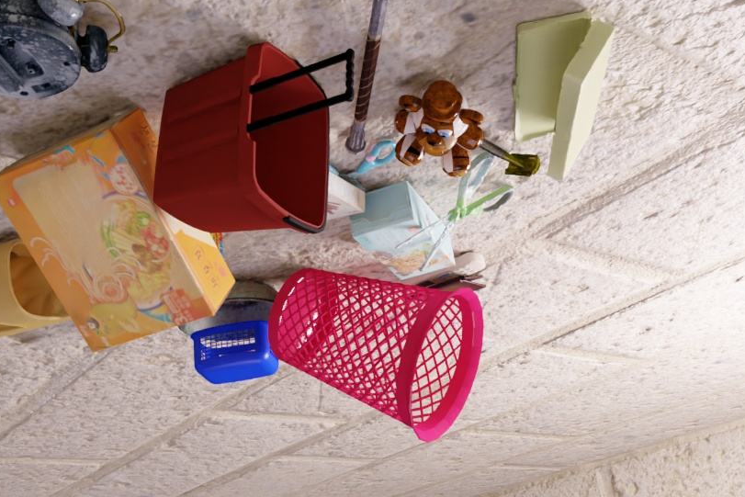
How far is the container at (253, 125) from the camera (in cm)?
70.0
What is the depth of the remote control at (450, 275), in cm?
116.6
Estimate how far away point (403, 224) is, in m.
0.97
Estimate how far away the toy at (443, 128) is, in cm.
78.8
